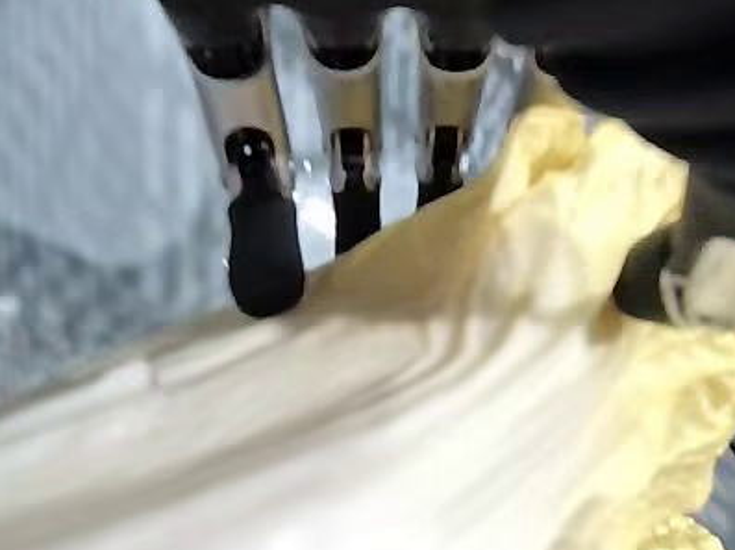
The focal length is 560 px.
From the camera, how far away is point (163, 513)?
0.246 ft

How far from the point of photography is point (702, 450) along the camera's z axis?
0.11 m

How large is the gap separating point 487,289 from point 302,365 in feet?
0.12

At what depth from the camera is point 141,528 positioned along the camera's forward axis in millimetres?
72

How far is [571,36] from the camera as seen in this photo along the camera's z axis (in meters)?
0.06

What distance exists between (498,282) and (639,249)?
0.03 meters

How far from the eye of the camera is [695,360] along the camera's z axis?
0.11 m

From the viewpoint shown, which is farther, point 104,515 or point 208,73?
point 208,73

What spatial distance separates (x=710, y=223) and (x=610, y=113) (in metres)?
0.02

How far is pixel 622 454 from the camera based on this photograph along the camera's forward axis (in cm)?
10.5

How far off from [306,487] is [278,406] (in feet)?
0.05

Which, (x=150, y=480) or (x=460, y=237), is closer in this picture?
(x=150, y=480)

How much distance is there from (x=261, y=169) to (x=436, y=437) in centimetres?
6.8

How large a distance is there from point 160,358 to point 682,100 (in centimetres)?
10.1

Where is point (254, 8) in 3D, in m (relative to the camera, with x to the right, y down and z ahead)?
(-0.015, -0.036, 0.082)

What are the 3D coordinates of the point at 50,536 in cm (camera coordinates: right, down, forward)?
(-3.9, 3.3, 7.1)

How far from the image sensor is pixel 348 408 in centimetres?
9.3

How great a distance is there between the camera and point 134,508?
0.246ft

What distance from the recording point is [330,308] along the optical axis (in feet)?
0.40

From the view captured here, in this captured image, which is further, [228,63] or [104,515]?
[228,63]

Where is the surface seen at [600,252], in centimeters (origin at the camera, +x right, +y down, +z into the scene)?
(4.9, -0.5, 11.3)
